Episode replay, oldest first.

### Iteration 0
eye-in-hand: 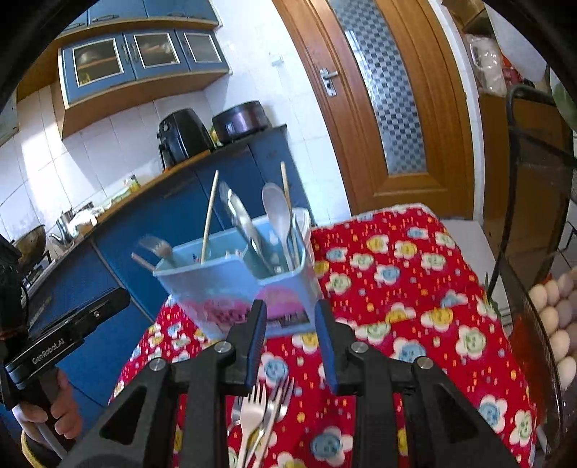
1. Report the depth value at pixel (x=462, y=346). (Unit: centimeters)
16 cm
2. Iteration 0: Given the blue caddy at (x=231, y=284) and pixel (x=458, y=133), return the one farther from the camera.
pixel (x=458, y=133)

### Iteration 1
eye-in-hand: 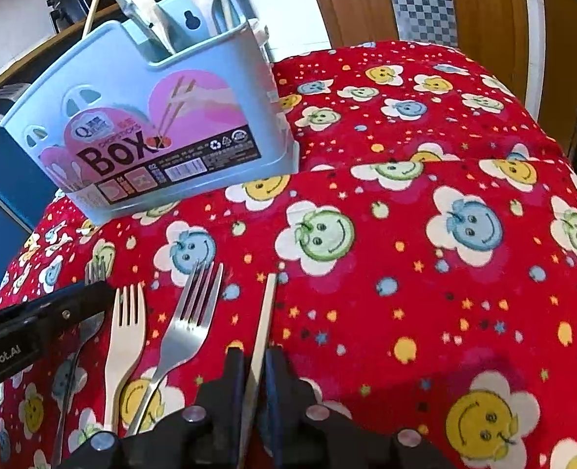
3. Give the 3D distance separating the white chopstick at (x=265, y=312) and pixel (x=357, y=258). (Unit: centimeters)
5 cm
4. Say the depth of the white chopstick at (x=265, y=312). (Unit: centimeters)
13 cm
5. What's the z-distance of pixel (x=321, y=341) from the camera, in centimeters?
11 cm
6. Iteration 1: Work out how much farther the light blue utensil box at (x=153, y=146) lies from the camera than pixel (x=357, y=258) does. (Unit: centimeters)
3 cm

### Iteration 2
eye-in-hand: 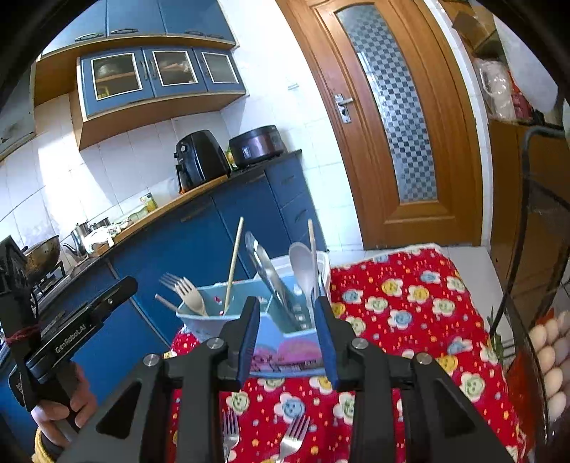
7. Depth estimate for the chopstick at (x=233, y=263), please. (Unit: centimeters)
28 cm

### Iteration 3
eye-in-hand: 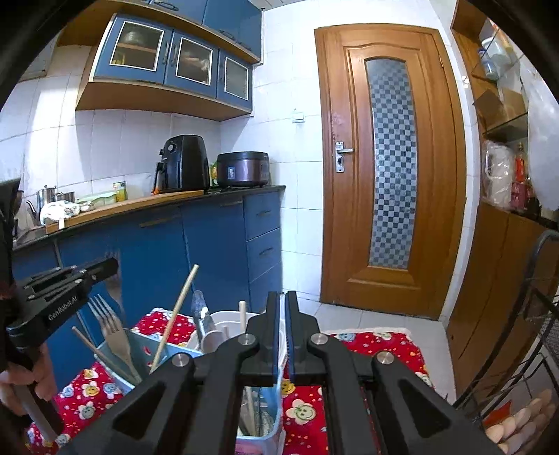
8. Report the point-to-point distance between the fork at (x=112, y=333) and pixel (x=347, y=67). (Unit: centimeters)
149 cm
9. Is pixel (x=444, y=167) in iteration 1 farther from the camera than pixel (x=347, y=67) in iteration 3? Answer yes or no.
no
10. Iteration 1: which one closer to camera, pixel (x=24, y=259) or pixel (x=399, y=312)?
pixel (x=399, y=312)

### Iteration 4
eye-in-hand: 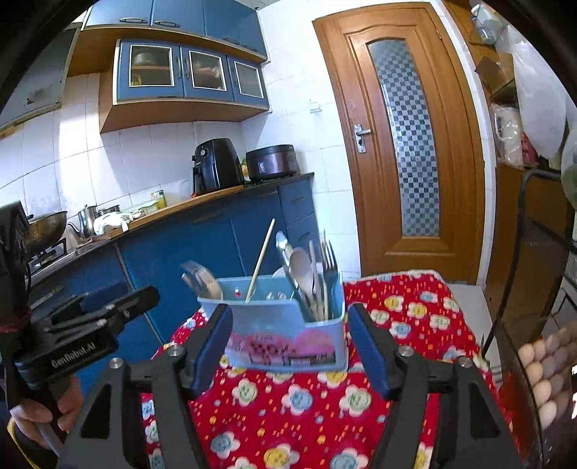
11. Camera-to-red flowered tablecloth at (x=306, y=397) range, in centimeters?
24 cm
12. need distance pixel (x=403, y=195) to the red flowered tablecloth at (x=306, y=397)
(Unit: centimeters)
126 cm
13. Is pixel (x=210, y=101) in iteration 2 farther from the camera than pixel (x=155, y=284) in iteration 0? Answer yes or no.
yes
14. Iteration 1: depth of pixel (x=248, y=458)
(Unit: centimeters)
9 cm
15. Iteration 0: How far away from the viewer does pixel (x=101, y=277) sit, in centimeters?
47 cm
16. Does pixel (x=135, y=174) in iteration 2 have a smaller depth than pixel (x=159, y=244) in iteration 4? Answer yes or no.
no
